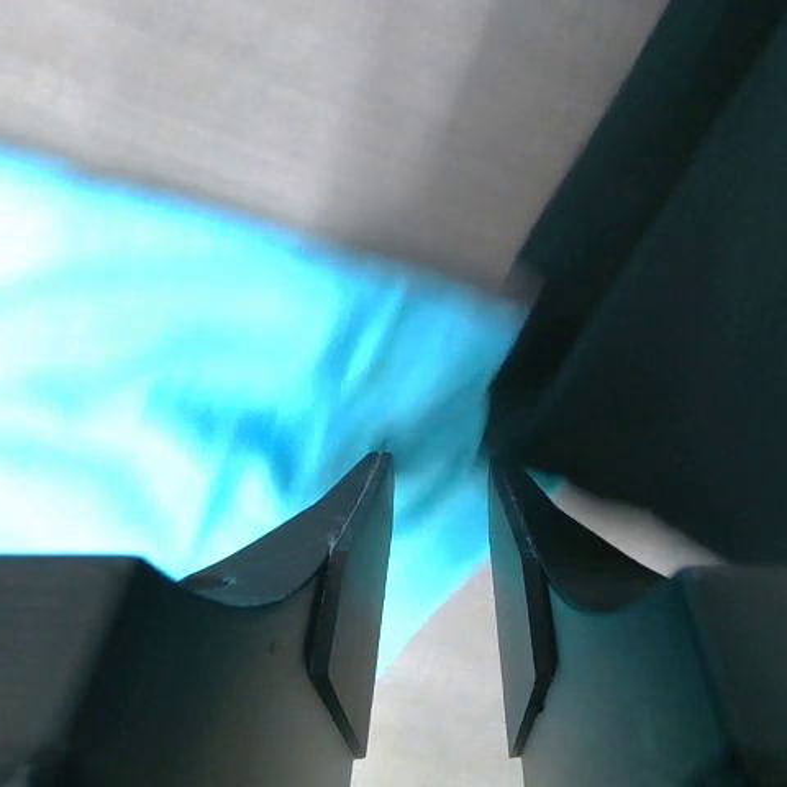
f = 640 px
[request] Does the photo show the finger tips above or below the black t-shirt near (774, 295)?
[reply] The finger tips appear below the black t-shirt near (774, 295) in the photo.
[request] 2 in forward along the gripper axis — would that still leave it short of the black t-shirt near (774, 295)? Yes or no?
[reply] no
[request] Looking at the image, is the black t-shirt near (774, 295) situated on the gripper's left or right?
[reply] Right, no doubt.
